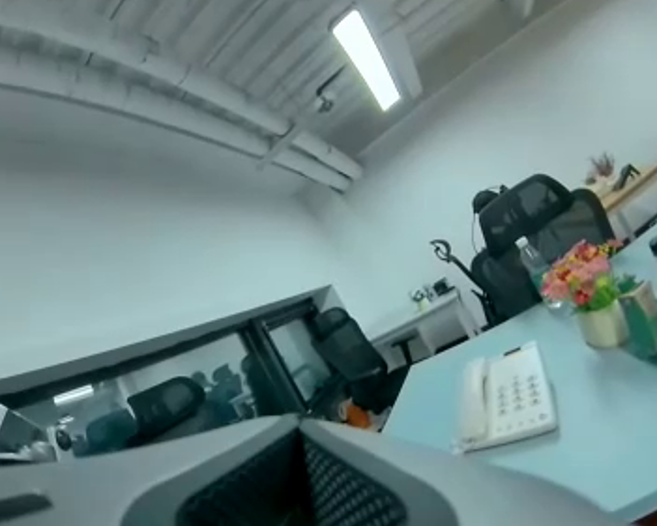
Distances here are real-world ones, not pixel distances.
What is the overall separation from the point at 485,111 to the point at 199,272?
11.159 feet

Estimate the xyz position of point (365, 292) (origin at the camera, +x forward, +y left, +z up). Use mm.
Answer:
(3592, -479, -380)

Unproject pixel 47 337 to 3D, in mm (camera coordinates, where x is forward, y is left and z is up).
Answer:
(764, 1066, -285)

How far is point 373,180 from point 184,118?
247.5cm

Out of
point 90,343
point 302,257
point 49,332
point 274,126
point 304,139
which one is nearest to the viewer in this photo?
point 49,332

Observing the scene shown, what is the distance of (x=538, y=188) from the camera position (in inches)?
34.31

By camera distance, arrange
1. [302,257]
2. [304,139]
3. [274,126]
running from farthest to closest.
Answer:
[302,257] → [304,139] → [274,126]

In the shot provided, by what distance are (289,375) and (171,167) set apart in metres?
1.848

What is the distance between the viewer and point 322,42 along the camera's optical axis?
6.910 feet

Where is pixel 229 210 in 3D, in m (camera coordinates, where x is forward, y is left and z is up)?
(2.245, 0.821, 0.442)

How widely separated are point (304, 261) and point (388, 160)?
5.573ft

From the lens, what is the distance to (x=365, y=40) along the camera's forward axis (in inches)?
62.51

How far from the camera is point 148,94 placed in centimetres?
123.3

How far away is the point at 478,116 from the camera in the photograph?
9.550ft

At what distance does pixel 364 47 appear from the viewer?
1647 millimetres

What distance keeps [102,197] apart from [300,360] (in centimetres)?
196.9

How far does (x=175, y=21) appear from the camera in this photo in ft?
4.310

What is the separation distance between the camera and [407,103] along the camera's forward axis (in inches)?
126.18

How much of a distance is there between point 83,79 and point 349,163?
8.663 ft

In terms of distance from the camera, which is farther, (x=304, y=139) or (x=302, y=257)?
(x=302, y=257)

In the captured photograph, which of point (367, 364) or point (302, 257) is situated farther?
point (302, 257)

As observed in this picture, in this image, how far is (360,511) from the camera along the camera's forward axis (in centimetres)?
6.6

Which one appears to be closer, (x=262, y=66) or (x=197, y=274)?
(x=197, y=274)
